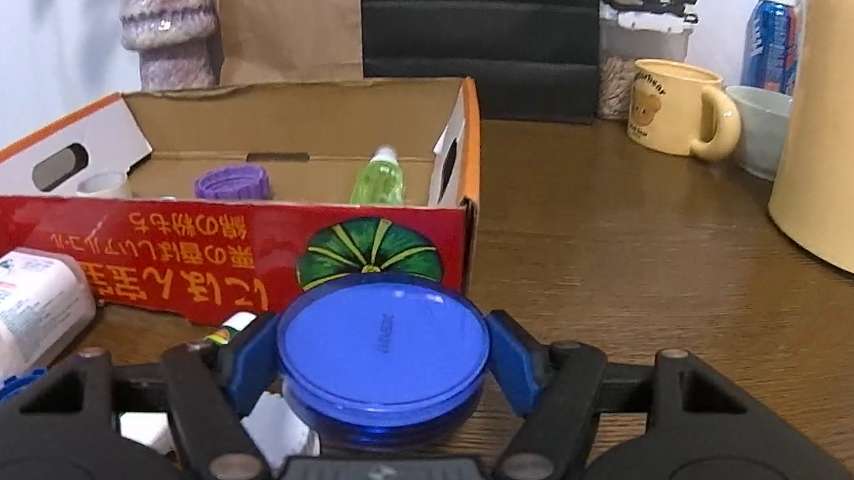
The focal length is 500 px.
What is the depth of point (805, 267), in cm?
24.1
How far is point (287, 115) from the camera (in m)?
0.420
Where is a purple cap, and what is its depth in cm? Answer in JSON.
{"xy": [234, 183], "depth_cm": 33.9}
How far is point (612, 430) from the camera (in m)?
0.157
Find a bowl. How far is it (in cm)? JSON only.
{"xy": [760, 129], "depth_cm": 34.4}
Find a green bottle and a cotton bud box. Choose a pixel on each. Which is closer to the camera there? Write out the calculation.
Green bottle: at (378, 176), depth ≈ 32.0 cm
Cotton bud box: at (4, 319), depth ≈ 16.7 cm
Depths: 16.7 < 32.0
Answer: cotton bud box
